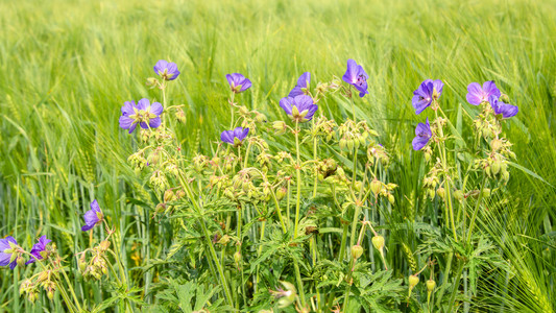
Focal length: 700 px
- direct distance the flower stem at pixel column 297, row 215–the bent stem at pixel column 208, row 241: 8.5 cm
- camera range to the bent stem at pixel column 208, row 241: 62.7 cm
